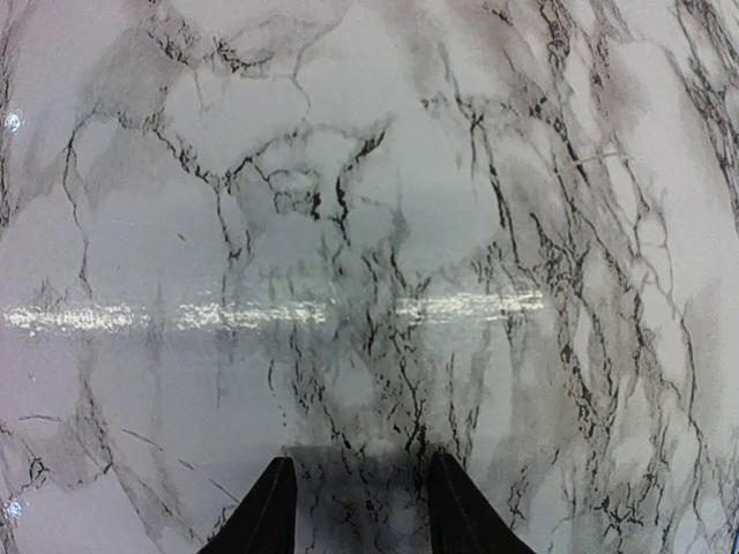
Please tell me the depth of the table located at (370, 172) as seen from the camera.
Roughly 9.9 cm.
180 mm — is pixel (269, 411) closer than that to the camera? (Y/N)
Y.
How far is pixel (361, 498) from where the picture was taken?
Roughly 9.5 cm.
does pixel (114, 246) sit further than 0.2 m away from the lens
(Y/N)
N.
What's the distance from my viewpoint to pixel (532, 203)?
Roughly 9.9 cm.
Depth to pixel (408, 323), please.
Roughly 9.7 cm.
